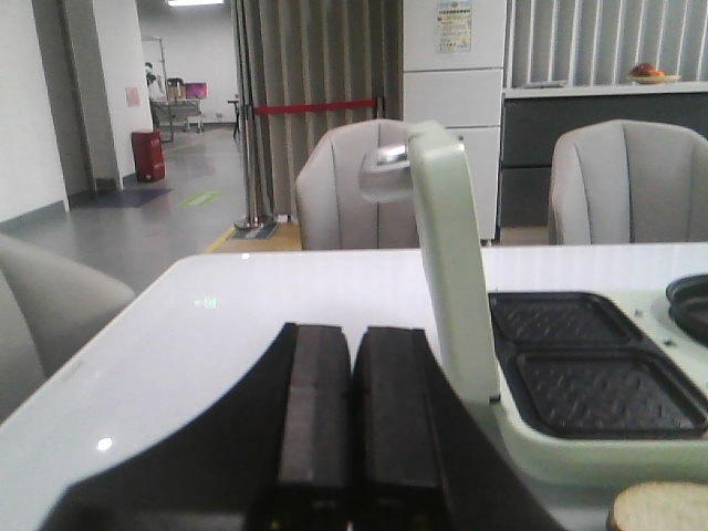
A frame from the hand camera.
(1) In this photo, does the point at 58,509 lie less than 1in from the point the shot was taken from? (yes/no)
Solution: no
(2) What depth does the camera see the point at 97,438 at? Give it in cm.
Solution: Looks like 47.2cm.
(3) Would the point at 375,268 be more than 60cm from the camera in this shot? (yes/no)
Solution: yes
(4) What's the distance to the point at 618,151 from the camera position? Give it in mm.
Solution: The camera is 1377mm from the point at 618,151.
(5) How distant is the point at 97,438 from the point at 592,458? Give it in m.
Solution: Somewhere around 0.394m.
